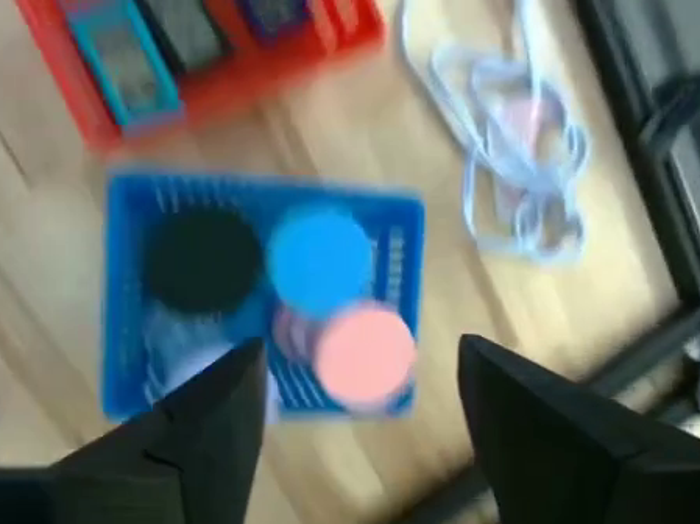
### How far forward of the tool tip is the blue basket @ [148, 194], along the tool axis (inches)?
About 5.2 in.

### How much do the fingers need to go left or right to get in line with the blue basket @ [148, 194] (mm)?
Left: 91 mm.

